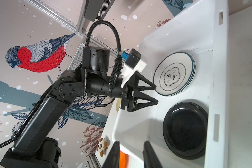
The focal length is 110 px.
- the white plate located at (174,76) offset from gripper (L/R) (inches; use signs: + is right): 6.8
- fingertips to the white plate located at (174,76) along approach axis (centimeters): 33.4
